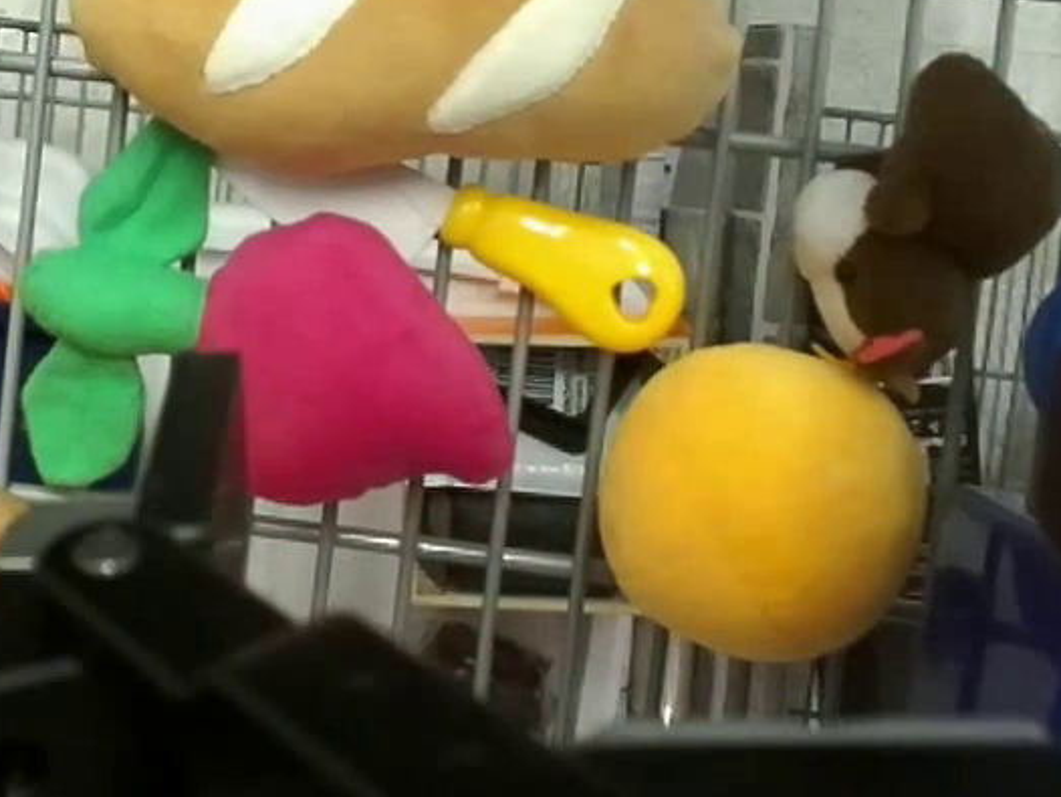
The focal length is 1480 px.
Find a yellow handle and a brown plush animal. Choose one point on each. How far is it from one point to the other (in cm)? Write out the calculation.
Yellow handle: at (573, 267), depth ≈ 33.1 cm
Brown plush animal: at (945, 200), depth ≈ 30.1 cm
Offset across the image ≈ 7.3 cm
Depth offset = 33.1 - 30.1 = 3.0 cm
Straight-line distance = √(offset across the image² + depth offset²) = √(7.3² + 3.0²) = 7.9 cm
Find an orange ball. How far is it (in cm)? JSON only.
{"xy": [765, 501], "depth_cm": 29.1}
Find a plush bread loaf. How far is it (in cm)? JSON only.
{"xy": [408, 19], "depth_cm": 29.0}
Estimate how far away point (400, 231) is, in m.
0.337
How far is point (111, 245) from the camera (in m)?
0.339
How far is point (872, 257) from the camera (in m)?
0.308
